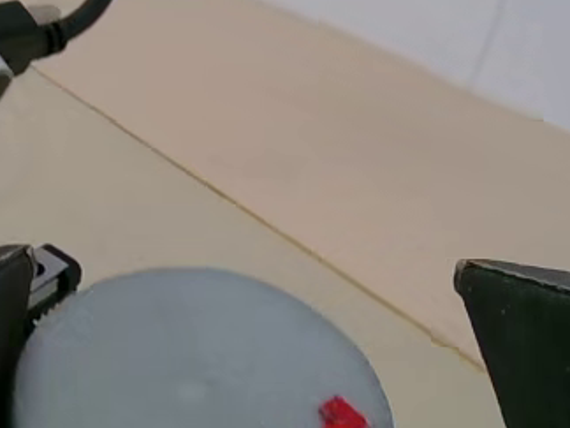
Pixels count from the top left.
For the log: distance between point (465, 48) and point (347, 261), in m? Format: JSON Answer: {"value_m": 0.401}
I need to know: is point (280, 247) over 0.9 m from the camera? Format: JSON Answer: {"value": false}
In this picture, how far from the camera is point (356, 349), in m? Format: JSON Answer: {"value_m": 0.095}
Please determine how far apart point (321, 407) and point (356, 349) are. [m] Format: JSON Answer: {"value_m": 0.014}
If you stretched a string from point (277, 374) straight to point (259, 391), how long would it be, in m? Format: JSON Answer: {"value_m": 0.004}
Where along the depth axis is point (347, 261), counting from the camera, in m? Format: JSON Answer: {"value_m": 0.375}
